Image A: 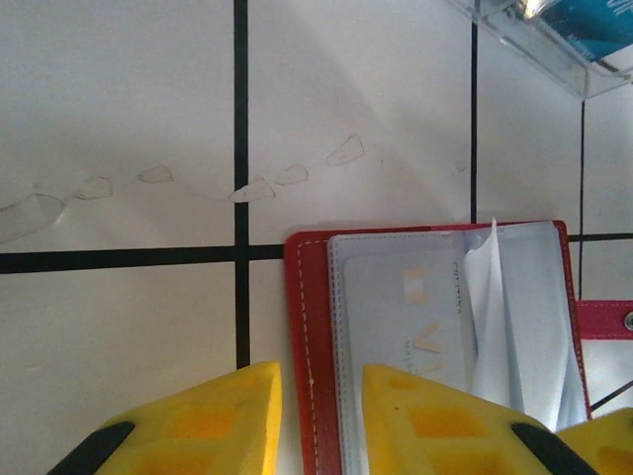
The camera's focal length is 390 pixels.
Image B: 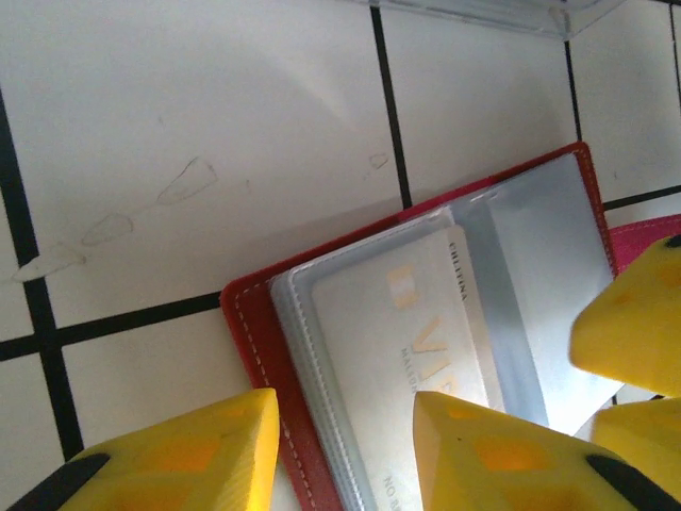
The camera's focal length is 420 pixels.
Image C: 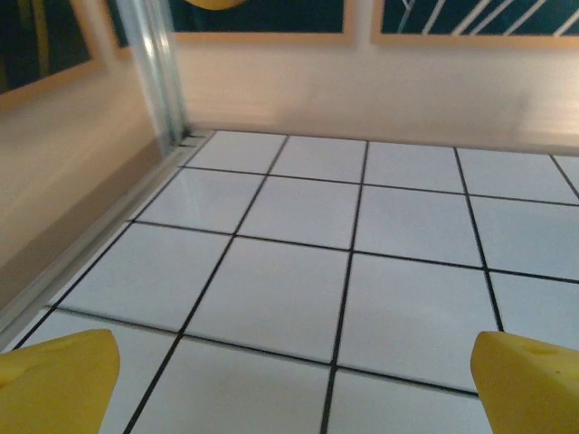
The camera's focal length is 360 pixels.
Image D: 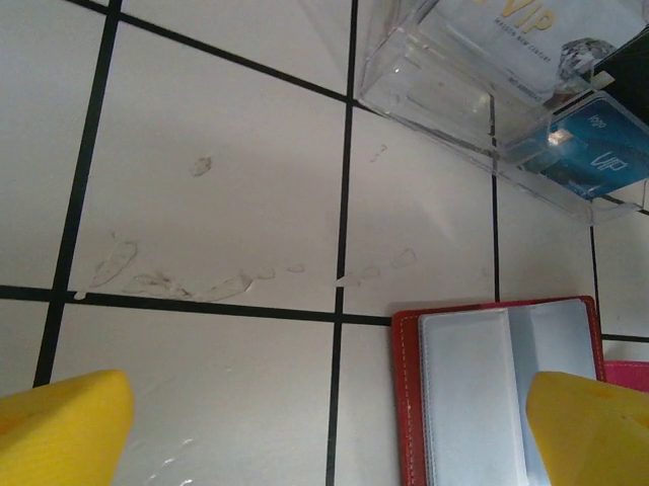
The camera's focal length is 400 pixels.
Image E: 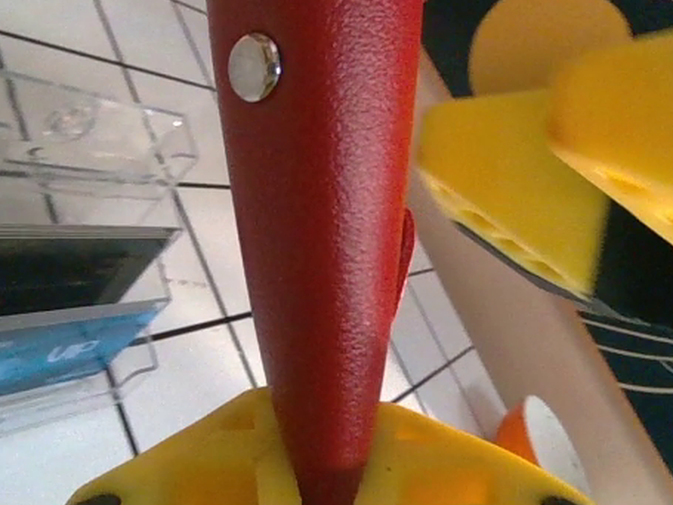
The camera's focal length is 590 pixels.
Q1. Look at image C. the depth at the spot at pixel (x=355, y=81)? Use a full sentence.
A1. The estimated depth of the spot at pixel (x=355, y=81) from the camera is 0.431 m.

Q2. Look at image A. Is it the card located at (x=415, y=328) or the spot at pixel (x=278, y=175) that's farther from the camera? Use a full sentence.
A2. Of the two, the card located at (x=415, y=328) and the spot at pixel (x=278, y=175), the farther is the card located at (x=415, y=328).

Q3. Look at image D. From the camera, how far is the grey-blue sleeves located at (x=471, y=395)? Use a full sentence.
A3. The grey-blue sleeves located at (x=471, y=395) have a depth from the camera of 0.181 m.

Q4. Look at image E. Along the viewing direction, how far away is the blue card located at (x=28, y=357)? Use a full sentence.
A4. The blue card located at (x=28, y=357) lies at roughly 0.216 m from the camera.

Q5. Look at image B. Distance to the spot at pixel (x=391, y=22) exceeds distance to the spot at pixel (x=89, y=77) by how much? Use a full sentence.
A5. Measured from the camera, the spot at pixel (x=391, y=22) sits behind the spot at pixel (x=89, y=77) by 0.040 m.

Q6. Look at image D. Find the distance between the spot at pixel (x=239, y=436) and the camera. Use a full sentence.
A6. From where the picture was taken, the spot at pixel (x=239, y=436) is about 0.140 m away.

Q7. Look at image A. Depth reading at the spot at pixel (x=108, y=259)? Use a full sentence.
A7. The photo places the spot at pixel (x=108, y=259) at a depth of 0.083 m.

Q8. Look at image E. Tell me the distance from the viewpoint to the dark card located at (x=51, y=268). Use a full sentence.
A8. The dark card located at (x=51, y=268) is at a depth of 0.209 m.

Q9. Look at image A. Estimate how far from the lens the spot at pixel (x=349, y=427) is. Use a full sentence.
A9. Relative to the camera, the spot at pixel (x=349, y=427) sits at a depth of 0.118 m.

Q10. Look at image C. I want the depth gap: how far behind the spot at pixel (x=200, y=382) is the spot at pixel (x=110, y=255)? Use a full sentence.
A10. Along the optical axis, the spot at pixel (x=110, y=255) is offset behind the spot at pixel (x=200, y=382) by 0.088 m.

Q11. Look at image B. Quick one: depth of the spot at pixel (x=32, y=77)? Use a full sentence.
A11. The estimated depth of the spot at pixel (x=32, y=77) from the camera is 0.086 m.

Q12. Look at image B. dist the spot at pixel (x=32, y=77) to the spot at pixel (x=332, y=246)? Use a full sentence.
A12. The 3D distance between the spot at pixel (x=32, y=77) and the spot at pixel (x=332, y=246) comes to 0.077 m.

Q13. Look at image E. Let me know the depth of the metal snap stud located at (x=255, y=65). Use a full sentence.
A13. The camera is separated from the metal snap stud located at (x=255, y=65) by 0.056 m.

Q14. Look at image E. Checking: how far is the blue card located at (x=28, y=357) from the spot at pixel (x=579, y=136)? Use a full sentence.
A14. The distance of the blue card located at (x=28, y=357) from the spot at pixel (x=579, y=136) is about 0.207 m.

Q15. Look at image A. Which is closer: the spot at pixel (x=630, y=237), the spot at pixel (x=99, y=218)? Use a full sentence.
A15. Checking the spot at pixel (x=630, y=237) against the spot at pixel (x=99, y=218), the one with less depth is the spot at pixel (x=99, y=218).

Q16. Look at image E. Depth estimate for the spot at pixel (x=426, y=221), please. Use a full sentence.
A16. From where the picture was taken, the spot at pixel (x=426, y=221) is about 0.759 m away.

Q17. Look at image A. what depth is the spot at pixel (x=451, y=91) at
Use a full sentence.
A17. The spot at pixel (x=451, y=91) has a depth from the camera of 0.146 m.

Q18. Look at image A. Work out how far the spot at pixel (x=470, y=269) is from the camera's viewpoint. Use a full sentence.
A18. The distance between the lens and the spot at pixel (x=470, y=269) is 0.143 m.

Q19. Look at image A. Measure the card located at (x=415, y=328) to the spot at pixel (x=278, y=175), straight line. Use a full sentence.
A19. The card located at (x=415, y=328) and the spot at pixel (x=278, y=175) are 0.067 m apart.

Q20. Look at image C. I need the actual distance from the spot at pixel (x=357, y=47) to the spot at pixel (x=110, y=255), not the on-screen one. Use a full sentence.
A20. Between the spot at pixel (x=357, y=47) and the spot at pixel (x=110, y=255), the distance is 0.341 m.

